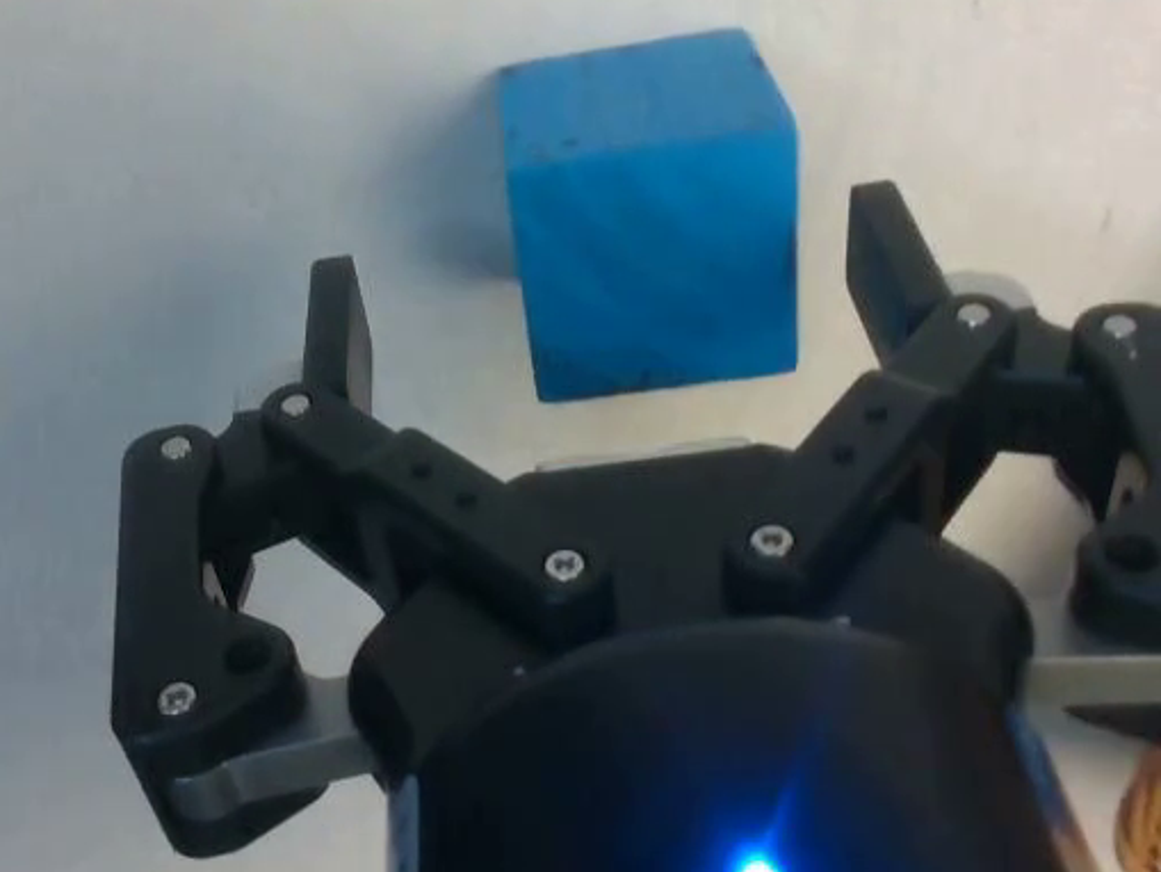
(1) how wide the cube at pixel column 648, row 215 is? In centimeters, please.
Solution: 4.9 cm.
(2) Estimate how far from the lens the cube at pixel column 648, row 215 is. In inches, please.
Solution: 9.4 in.
